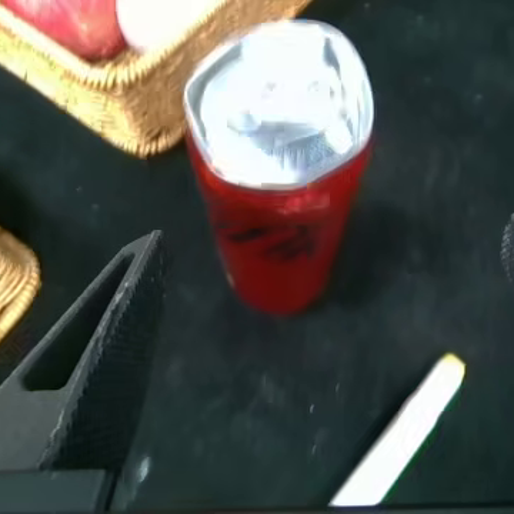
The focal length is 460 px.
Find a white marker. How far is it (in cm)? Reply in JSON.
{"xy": [374, 476], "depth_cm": 22.4}
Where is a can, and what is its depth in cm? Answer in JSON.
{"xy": [276, 93], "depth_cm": 13.1}
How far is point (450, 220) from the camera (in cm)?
28.4
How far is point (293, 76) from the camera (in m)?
0.133
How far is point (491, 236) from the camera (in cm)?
28.2
